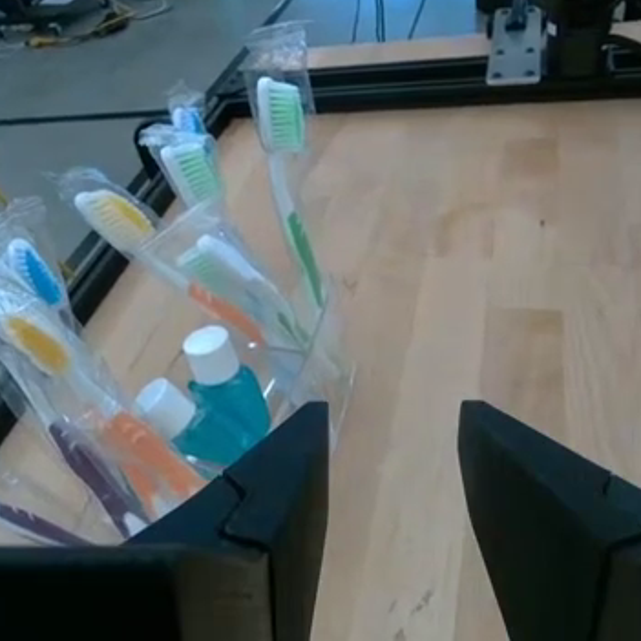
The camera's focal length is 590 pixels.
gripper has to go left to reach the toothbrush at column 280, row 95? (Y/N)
Y
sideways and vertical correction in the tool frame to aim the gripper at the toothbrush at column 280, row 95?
Move 3.5 centimeters left and 5.9 centimeters up.
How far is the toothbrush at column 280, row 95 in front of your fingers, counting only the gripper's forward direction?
It's 18.4 centimeters.
